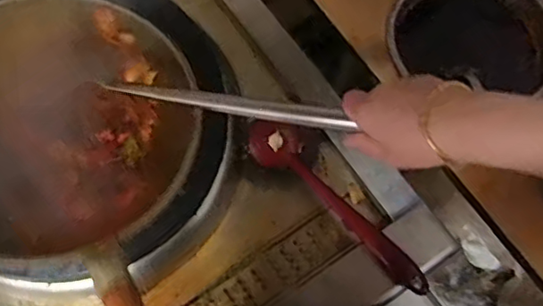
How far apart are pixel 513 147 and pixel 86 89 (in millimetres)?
442

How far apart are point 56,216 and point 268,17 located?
14.56 inches

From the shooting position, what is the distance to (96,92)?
2.166ft

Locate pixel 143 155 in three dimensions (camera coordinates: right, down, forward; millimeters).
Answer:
(-146, 2, 664)

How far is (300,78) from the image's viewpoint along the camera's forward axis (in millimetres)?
775

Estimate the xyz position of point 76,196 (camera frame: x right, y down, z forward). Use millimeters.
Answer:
(-214, 47, 632)

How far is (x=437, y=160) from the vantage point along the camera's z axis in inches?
18.59

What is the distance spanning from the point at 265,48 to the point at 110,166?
0.27 meters

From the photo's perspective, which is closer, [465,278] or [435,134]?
[435,134]

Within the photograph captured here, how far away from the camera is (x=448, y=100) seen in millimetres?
466

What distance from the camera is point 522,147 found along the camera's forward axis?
43.6 centimetres

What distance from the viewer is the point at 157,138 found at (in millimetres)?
668

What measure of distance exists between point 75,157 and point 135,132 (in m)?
0.07

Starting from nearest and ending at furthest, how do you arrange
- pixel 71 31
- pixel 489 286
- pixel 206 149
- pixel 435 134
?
1. pixel 435 134
2. pixel 71 31
3. pixel 206 149
4. pixel 489 286

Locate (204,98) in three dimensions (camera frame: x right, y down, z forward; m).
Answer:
(-0.066, -0.053, 0.580)

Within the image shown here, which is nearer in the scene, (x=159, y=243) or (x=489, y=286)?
(x=159, y=243)

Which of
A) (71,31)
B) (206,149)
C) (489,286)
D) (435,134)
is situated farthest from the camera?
(489,286)

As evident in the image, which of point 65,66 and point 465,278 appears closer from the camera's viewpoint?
point 65,66

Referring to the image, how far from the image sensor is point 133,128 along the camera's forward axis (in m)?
0.67

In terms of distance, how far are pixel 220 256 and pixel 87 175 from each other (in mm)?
187

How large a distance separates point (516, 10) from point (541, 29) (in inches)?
1.33

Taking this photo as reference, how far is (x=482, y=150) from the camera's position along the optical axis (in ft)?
1.48

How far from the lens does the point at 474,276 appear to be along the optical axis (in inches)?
48.82
